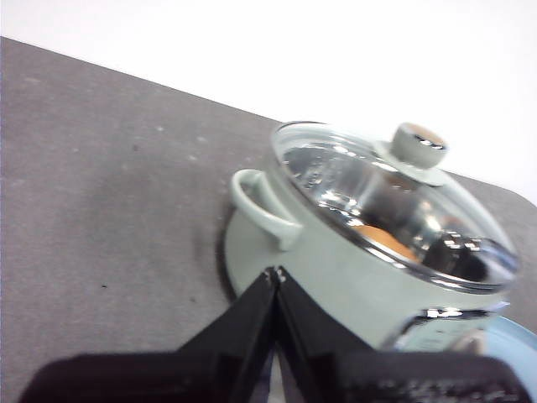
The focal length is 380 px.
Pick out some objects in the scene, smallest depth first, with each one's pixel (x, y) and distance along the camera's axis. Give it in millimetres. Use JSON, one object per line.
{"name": "orange food item", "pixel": [381, 236], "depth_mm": 332}
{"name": "blue plate", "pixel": [508, 341], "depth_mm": 444}

